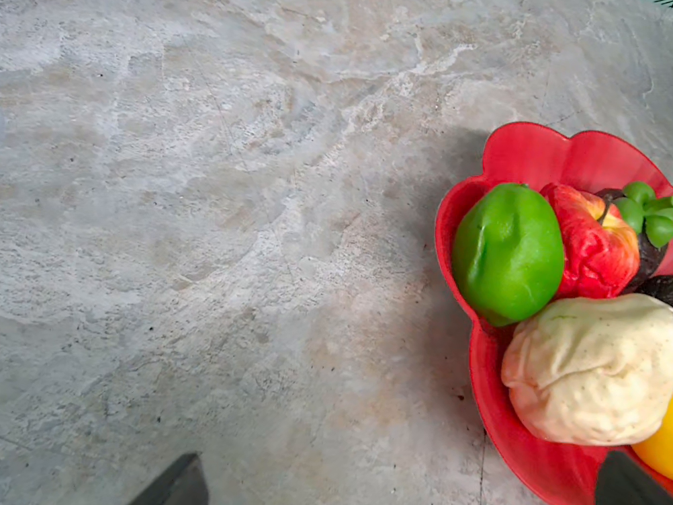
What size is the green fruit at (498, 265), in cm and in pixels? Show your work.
Physical span ≈ 5.8 cm
Edge pixels: (465, 299), (553, 211)
Span in the image = √((553 - 465)² + (299 - 211)²) = 124 px
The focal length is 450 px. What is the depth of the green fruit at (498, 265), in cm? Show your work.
Depth = focal length × physical span / span in the image = 450 × 5.8 / 124 = 21.0 cm
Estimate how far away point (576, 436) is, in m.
0.204
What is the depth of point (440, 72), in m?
0.384
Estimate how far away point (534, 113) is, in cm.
40.5
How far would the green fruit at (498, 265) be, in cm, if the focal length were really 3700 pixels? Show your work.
Depth = focal length × physical span / span in the image = 3700 × 5.8 / 124 = 173.1 cm
